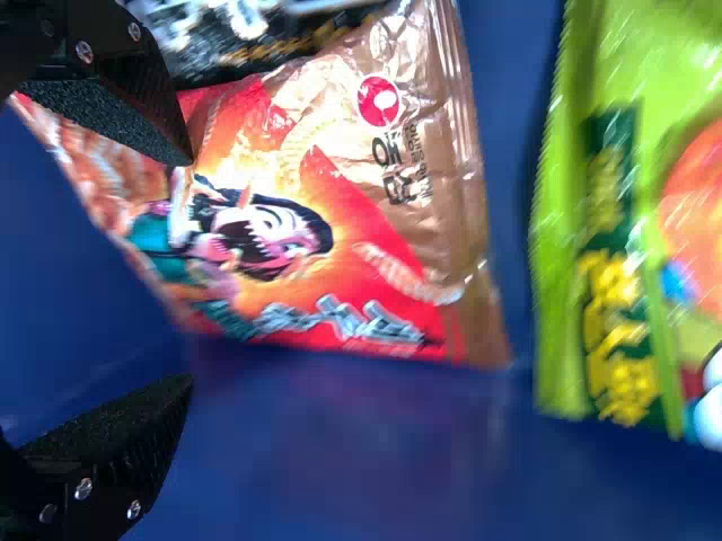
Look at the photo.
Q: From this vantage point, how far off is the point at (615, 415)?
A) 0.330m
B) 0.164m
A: B
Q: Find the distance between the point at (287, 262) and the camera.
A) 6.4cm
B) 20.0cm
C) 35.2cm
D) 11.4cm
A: B
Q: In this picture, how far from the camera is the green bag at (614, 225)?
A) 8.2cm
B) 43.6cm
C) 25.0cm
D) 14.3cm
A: D
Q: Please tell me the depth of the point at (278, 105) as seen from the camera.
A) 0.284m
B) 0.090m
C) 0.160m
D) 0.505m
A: C
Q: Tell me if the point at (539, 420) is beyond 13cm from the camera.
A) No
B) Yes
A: B
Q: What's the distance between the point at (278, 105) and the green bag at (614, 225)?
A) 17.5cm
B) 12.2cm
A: B
